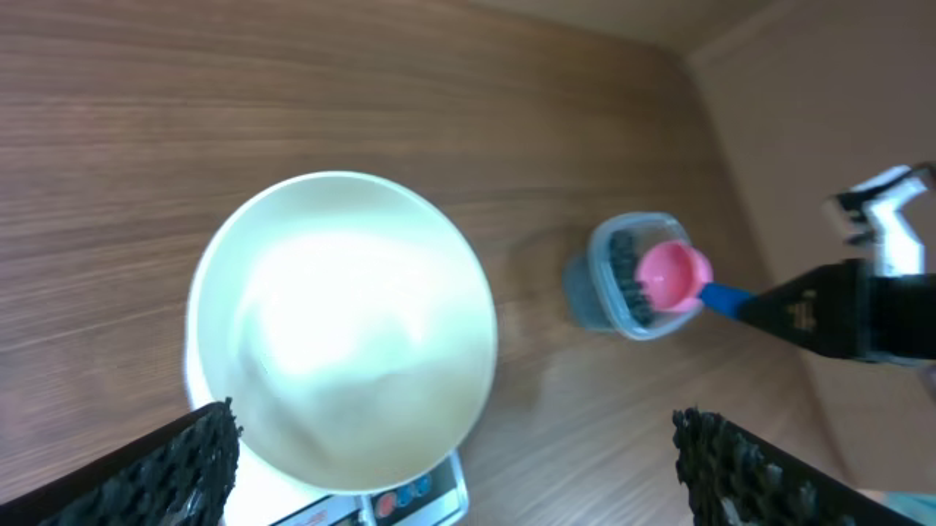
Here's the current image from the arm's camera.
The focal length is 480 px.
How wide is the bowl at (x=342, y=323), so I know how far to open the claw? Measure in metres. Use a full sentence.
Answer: The bowl at (x=342, y=323) is approximately 0.170 metres in width.
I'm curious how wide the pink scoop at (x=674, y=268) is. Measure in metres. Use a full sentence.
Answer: The breadth of the pink scoop at (x=674, y=268) is about 0.066 metres.
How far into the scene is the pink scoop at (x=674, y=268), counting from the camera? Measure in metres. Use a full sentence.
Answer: In this image, the depth of the pink scoop at (x=674, y=268) is roughly 0.466 metres.
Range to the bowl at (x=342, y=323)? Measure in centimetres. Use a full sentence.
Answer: The bowl at (x=342, y=323) lies at roughly 31.6 centimetres from the camera.
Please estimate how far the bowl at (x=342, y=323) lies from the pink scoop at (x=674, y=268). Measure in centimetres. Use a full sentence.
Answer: The distance from the bowl at (x=342, y=323) to the pink scoop at (x=674, y=268) is 32.6 centimetres.
